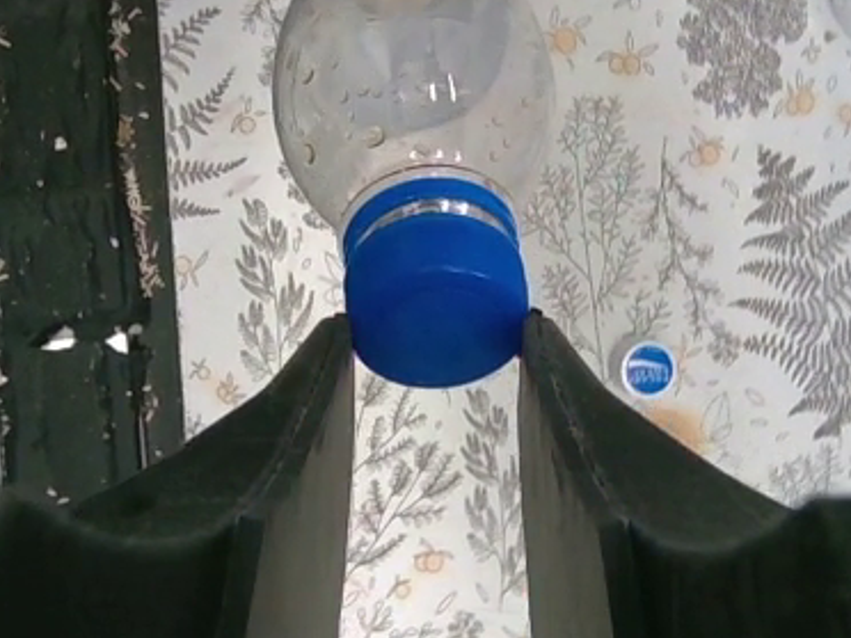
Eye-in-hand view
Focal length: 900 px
Set the gripper width for the blue cap near (438, 302): how wide is it? Tell me briefly.
The blue cap near (438, 302) is approximately 3.0 centimeters in width.
The Pepsi bottle near (408, 72) and the blue cap near (438, 302): which of them is farther from the lens? Answer in a sentence.
Of the two, the Pepsi bottle near (408, 72) and the blue cap near (438, 302), the farther is the Pepsi bottle.
How far apart, point to point, are the Pepsi bottle near (408, 72) and the loose cap near (648, 371)? Answer in a sentence.
The segment joining the Pepsi bottle near (408, 72) and the loose cap near (648, 371) has a length of 30.8 centimeters.
From where this photo was taken, how far away is the loose cap near (648, 371)? Tell me briefly.
The loose cap near (648, 371) sits 44.3 centimeters from the camera.
